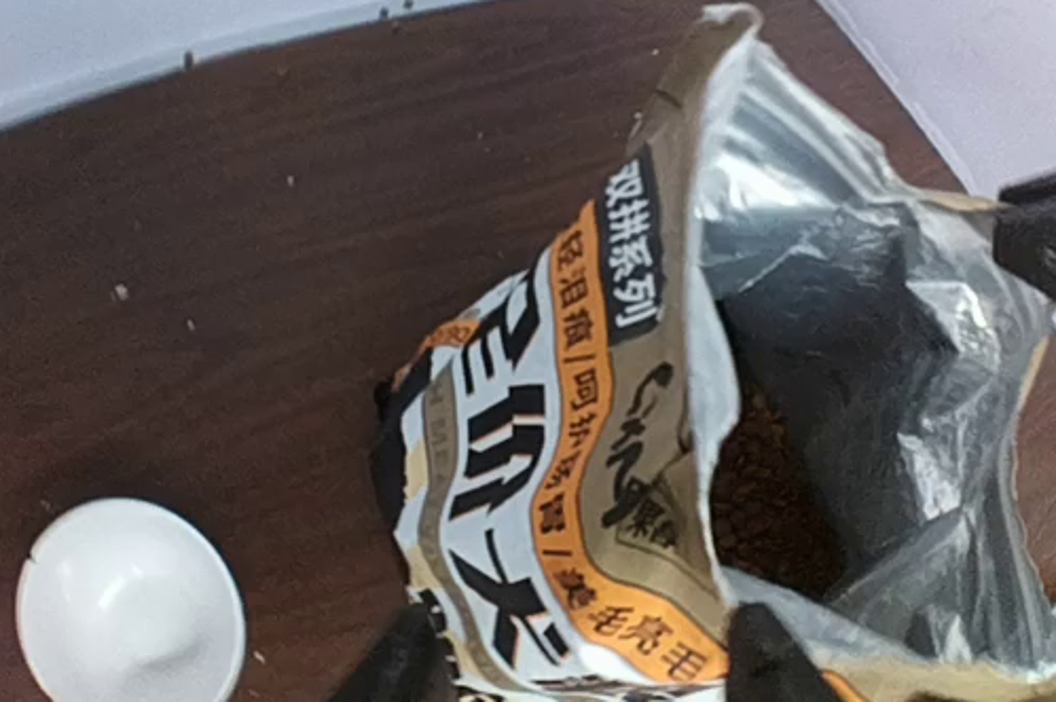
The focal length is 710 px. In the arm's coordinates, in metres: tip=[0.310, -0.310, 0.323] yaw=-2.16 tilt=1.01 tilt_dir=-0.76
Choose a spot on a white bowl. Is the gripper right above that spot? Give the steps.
White bowl: at (130, 620)
Spot straight below the gripper: (487, 652)
Error right in the image ≈ -0.166 m
Error up in the image ≈ -0.007 m (measured parallel to the ground, though from here the point appears above the landing spot)
Image right, in the arm's axes = (cos(yaw), sin(yaw)) = (cos(-2.16), sin(-2.16)) = (-0.556, -0.831)
Image up, in the arm's axes = (-sin(yaw), cos(yaw)) = (0.831, -0.556)
Move = error right * image right + error up * image up = -0.166 * (-0.556, -0.831) + (-0.007) * (0.831, -0.556) = (0.086, 0.142) m
Goal = tip + move = (0.310, -0.310) + (0.086, 0.142) = (0.396, -0.168) m
Distance to move = sqrt(0.086^2 + 0.142^2) = 0.166 m
Lined up (within 0.02 m)? 0.166 >= 0.02, so no
